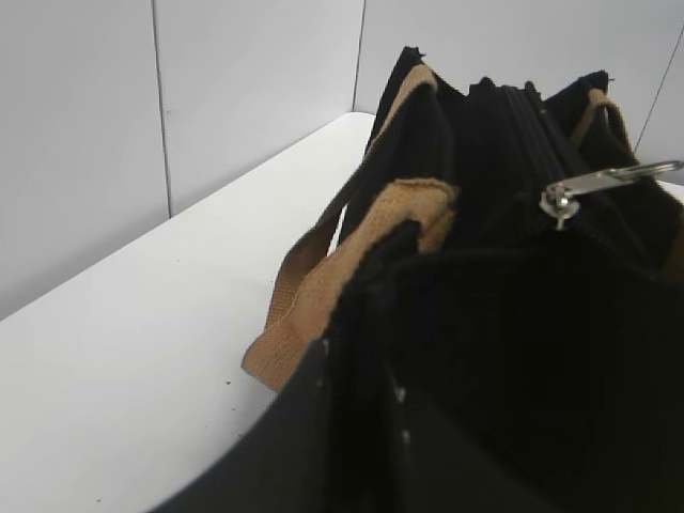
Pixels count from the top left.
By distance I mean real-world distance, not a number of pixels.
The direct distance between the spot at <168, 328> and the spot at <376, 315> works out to 22.3 cm.
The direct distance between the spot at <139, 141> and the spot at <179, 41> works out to 7.6 cm.
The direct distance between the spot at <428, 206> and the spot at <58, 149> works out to 26.1 cm.
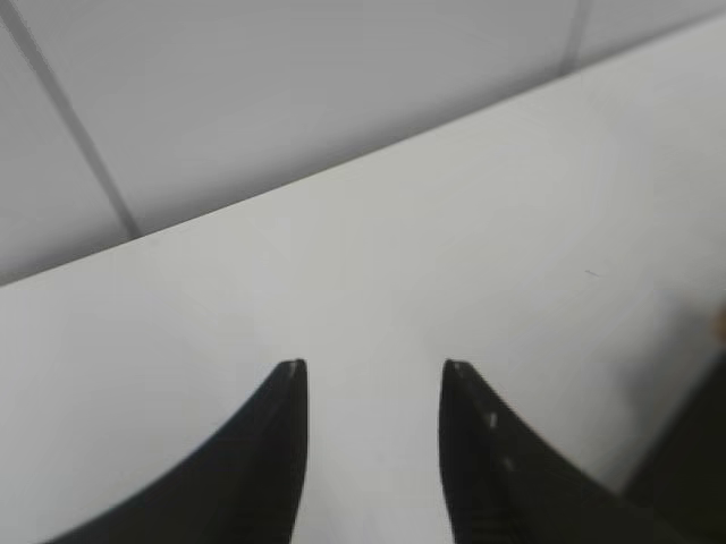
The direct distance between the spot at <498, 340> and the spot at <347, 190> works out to 14.1 cm.
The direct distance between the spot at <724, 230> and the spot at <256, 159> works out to 32.5 cm.
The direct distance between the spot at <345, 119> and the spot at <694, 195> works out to 25.5 cm.
